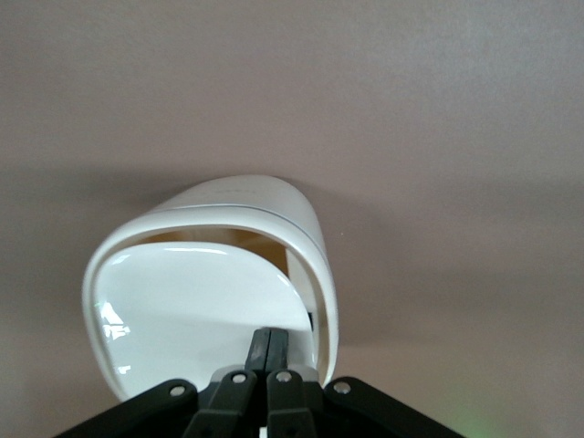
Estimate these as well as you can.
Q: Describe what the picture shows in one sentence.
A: A black gripper is in front of a glossy white rounded container with a white lid panel, on a plain beige surface.
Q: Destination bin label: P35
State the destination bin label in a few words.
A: Bin P35
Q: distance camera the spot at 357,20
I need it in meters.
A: 0.251 m.
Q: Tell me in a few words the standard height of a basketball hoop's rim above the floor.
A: 10 feet (3.05 metres)
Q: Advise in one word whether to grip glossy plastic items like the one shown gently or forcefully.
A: Gently
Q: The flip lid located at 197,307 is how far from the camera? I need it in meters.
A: 0.166 m.
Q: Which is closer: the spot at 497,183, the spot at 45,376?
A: The spot at 497,183.
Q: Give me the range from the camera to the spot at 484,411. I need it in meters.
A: 0.353 m.
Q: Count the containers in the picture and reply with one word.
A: One
